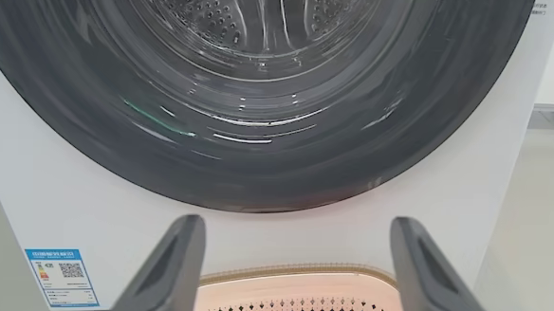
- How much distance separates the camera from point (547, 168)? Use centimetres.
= 96.2
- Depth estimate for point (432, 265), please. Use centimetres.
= 8.4
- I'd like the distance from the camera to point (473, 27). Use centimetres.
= 38.5
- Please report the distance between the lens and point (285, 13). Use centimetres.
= 45.2
